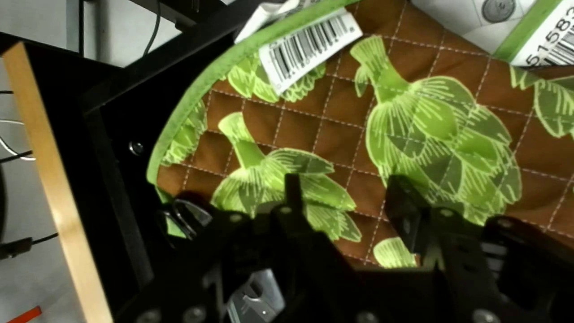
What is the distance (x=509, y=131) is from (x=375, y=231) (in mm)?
75

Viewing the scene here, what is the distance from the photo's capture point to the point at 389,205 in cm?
16.0

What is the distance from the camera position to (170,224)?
0.196 metres

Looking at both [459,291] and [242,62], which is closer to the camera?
[459,291]

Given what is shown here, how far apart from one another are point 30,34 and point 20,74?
1.340 meters

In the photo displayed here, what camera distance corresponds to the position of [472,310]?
0.072 m

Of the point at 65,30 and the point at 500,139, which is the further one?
the point at 65,30

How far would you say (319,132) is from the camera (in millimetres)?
169

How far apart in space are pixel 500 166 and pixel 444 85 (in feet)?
0.141

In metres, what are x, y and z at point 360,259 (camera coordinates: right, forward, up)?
(0.038, 0.172, -0.051)

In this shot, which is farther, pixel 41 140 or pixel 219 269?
pixel 41 140

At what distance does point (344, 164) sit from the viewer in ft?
0.553

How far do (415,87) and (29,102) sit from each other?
20.4cm

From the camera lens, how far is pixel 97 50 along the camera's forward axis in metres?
1.135

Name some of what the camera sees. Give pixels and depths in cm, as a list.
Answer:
- white label (544, 43): 15.1 cm
- barcode tag (309, 49): 15.8 cm
- drawer (57, 188): 17.7 cm
- oven mit (341, 135): 16.7 cm

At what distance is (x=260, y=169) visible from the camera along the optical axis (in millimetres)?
180

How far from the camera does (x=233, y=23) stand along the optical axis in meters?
0.170

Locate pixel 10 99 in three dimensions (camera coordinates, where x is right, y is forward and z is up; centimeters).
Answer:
(-112.2, 132.9, 25.2)
